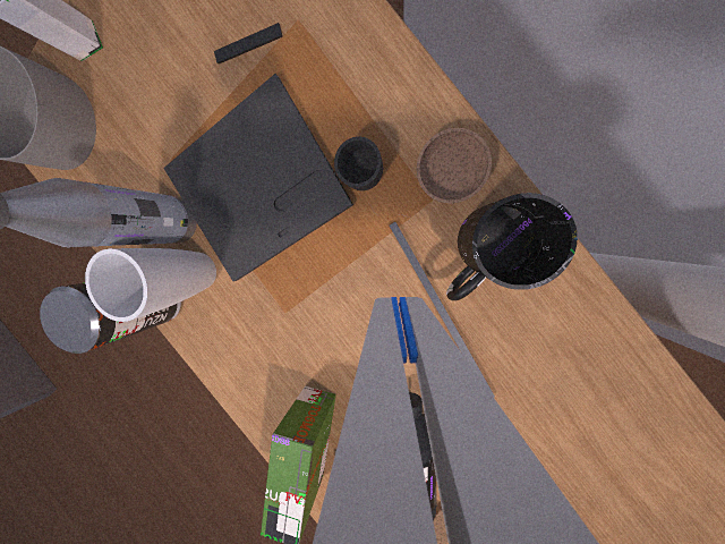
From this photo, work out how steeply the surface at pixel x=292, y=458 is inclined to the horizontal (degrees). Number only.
0
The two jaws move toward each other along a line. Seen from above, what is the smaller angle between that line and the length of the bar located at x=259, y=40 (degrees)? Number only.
12
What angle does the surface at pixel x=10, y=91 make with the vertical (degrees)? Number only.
2
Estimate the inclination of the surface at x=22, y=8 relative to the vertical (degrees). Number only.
0
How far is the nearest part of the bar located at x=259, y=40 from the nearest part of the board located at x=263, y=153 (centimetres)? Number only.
4.0
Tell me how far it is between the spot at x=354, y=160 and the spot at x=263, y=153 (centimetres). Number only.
11.1
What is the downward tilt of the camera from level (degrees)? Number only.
77
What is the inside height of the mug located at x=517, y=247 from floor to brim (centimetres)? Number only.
6.6
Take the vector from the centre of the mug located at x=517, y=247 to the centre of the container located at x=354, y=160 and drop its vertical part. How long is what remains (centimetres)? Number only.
17.0
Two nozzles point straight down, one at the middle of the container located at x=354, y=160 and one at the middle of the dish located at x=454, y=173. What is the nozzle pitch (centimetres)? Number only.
9.8
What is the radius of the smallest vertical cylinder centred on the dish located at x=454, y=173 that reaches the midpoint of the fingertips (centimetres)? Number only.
10.6
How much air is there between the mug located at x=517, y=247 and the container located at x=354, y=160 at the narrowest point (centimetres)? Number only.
10.5
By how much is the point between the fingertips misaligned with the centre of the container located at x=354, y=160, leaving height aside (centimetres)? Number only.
11.2
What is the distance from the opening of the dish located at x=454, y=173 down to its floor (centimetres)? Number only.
1.6
